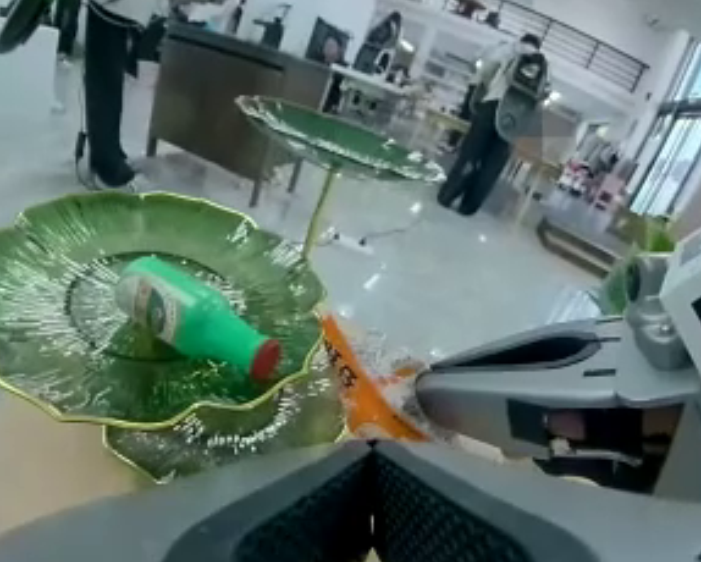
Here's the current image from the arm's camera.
Prompt: From where this photo was taken, how far away is pixel <223, 291>?
Response: 23.9 centimetres

Prompt: Depth of pixel <335, 514> from the viewer?
Response: 8.1 centimetres

Prompt: Report the depth value at pixel <374, 360>.
Response: 19.6 centimetres

Prompt: Need depth of pixel <631, 394> from the camera.
Response: 10.3 centimetres

